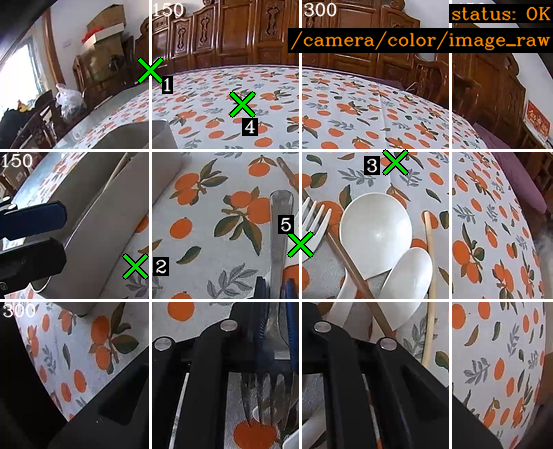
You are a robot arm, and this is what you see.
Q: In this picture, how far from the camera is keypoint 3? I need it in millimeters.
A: 212
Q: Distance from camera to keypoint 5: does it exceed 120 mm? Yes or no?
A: Yes.
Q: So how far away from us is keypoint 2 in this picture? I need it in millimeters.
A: 148
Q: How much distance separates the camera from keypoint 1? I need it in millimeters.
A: 1161
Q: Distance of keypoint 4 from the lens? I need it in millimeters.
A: 309
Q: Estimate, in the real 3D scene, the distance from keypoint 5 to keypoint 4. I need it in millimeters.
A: 284
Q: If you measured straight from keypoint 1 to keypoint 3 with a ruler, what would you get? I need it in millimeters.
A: 1997
